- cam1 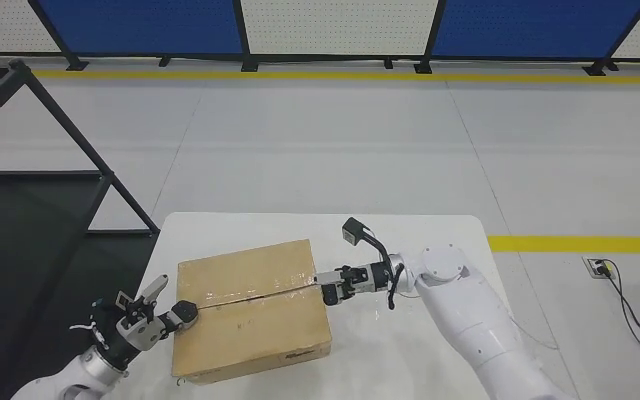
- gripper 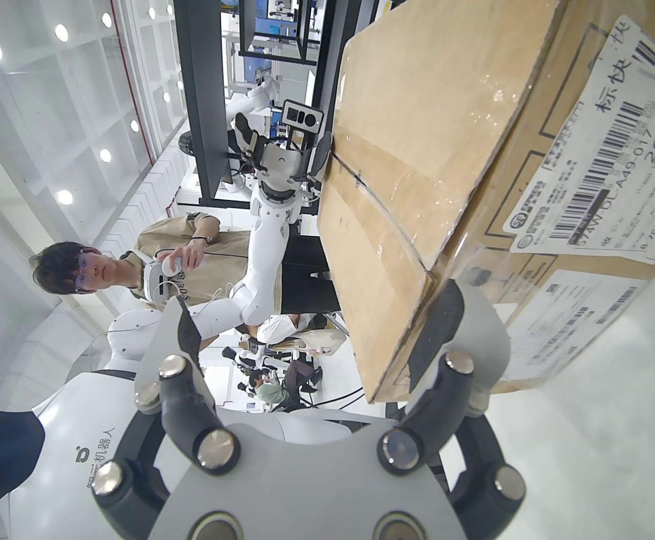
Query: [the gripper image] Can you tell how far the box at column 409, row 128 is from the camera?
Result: 0.138 m
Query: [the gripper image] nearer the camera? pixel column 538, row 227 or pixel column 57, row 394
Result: pixel column 538, row 227
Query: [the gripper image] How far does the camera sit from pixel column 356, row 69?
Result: 0.232 m
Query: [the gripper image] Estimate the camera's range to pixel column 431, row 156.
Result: 0.118 m
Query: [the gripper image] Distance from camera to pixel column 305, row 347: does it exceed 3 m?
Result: no
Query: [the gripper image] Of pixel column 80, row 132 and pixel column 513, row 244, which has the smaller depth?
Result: pixel column 513, row 244
